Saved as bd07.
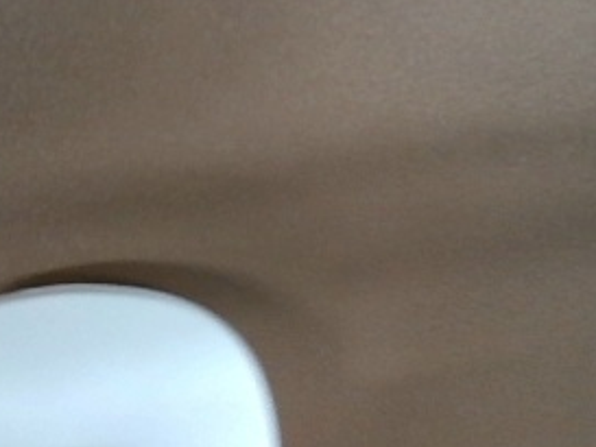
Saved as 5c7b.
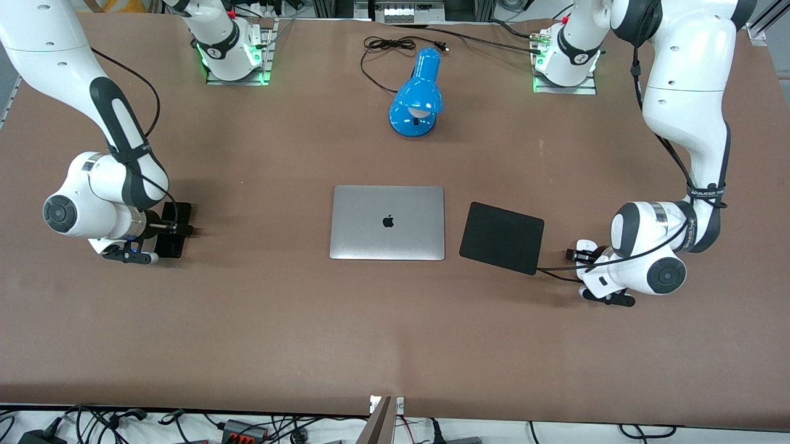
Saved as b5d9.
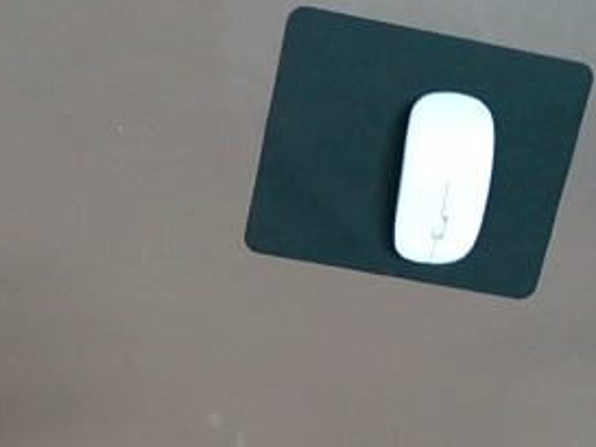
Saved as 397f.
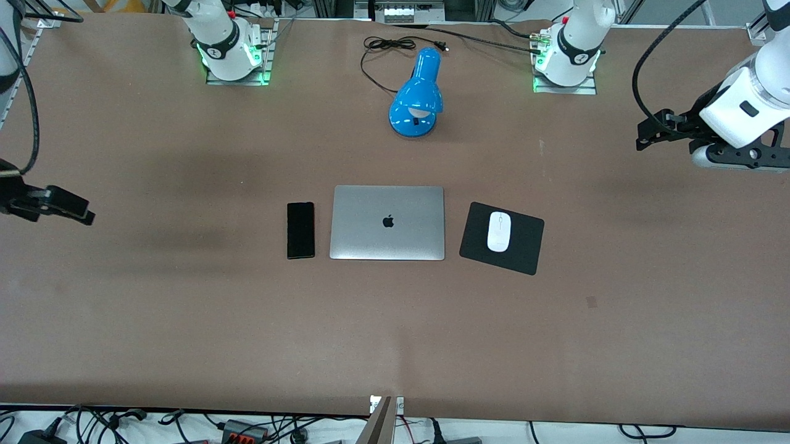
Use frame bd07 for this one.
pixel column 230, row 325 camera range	12.9 centimeters
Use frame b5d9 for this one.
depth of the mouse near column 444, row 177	57.3 centimeters
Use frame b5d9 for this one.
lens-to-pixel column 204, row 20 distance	54.8 centimeters
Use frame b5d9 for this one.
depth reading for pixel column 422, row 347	60.7 centimeters
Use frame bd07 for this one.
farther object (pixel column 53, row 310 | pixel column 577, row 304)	pixel column 577, row 304
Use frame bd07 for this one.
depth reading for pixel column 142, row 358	11.6 centimeters
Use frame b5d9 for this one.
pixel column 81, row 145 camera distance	54.7 centimeters
